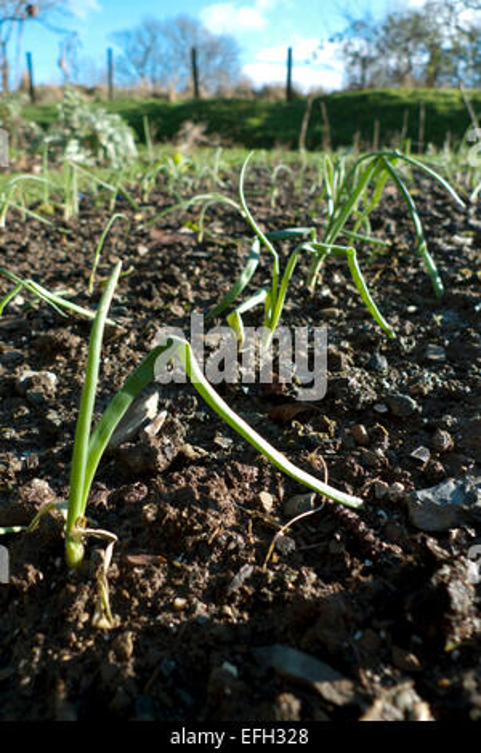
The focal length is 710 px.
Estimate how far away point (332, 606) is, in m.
0.347
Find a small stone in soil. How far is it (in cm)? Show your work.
Pixel: (307, 672)
Endpoints: (254, 649), (353, 696)
Size in the image = sqrt((353 - 254)^2 + (696 - 649)^2) = 110 px
Actual size: about 5.0 cm
Depth = focal length * actual size / size in the image = 710 * 5.0 / 110 = 32.3 cm
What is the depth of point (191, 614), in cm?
35.4
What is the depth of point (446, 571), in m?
0.352
